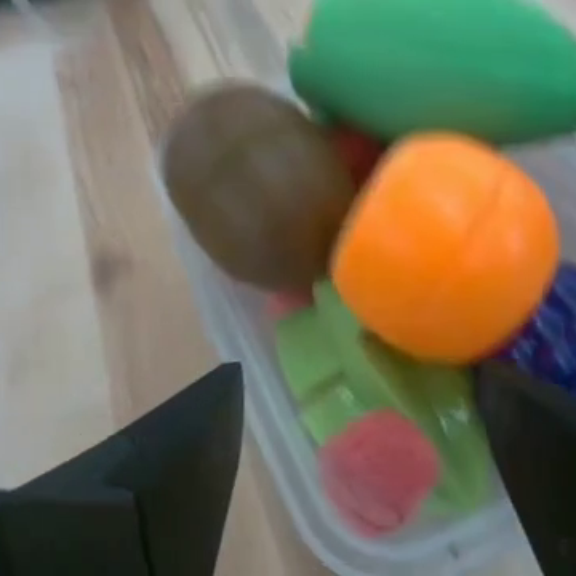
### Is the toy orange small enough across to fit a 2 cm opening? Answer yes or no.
No.

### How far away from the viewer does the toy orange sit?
10.7 cm.

